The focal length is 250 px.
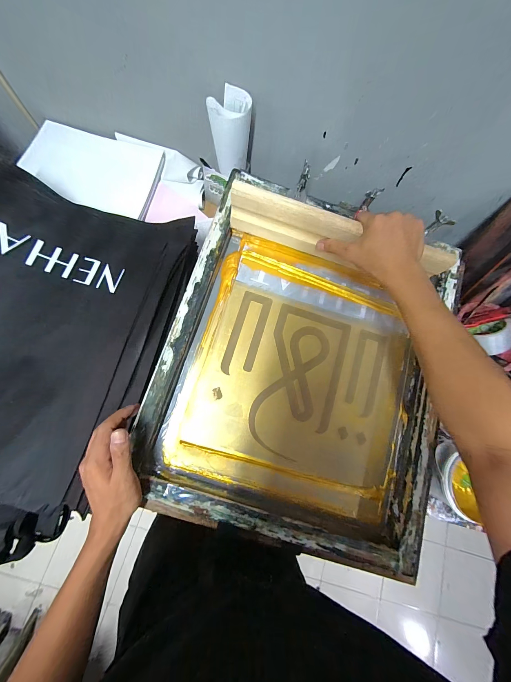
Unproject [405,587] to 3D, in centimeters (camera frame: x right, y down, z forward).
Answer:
(65.7, 107.8, 110.1)

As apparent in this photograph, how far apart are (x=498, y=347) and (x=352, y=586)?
1.299m

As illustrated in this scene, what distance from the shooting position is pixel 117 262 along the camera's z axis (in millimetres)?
534

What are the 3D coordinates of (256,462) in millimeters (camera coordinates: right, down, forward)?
(1, 196, 406)

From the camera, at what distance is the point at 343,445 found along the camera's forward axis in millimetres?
426

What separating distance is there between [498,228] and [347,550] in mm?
649

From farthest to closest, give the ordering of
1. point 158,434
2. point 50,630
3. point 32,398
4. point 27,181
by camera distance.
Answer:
1. point 27,181
2. point 32,398
3. point 158,434
4. point 50,630

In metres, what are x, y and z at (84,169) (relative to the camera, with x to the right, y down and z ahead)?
(-0.425, -0.425, 0.625)

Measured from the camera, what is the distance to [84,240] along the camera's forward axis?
531 mm

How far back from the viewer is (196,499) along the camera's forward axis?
357 mm

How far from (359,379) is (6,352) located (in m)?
0.653

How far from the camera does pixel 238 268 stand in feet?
1.525

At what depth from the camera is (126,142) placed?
63.0 centimetres

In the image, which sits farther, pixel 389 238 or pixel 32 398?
pixel 32 398

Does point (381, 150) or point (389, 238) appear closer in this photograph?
point (389, 238)

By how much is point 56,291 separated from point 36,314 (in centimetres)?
5.7

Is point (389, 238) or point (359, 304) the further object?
point (359, 304)

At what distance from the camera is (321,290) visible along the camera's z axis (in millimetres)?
477

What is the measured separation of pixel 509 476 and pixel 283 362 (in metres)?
0.293

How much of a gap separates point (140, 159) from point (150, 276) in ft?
1.237

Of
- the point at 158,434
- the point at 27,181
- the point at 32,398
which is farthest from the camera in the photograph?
the point at 27,181

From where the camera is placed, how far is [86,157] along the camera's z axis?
0.628 metres

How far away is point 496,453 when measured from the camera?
9.33 inches
